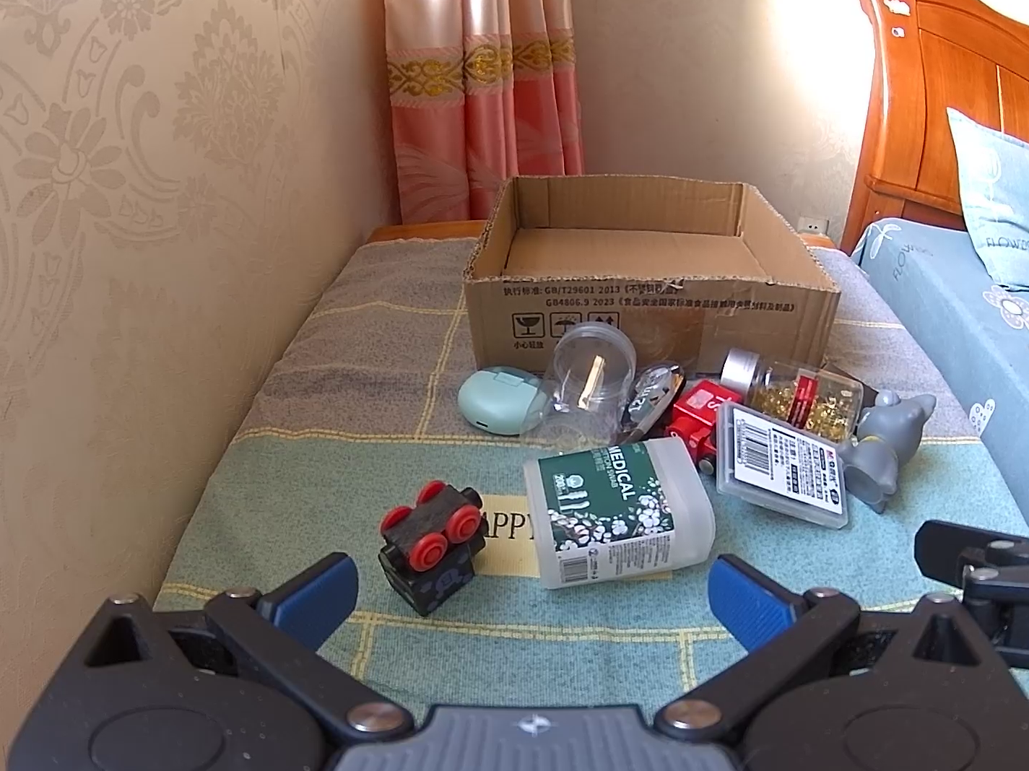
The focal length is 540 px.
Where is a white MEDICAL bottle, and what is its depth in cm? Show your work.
Position in the image: (616, 512)
Opposite edges: (532, 526), (708, 499)
Span in pixels = sqrt((708 - 532)^2 + (526 - 499)^2) = 178 px
Actual span: about 8.2 cm
Distance = focal length * actual span / span in pixels = 540 * 8.2 / 178 = 24.9 cm
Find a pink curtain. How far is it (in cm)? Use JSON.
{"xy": [482, 90], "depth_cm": 55.6}
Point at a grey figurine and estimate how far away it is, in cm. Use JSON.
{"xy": [884, 447], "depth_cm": 26.5}
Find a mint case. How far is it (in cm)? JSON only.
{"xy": [497, 401], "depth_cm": 33.0}
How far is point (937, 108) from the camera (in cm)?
75.6
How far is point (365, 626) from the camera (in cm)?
24.2
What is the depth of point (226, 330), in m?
0.35
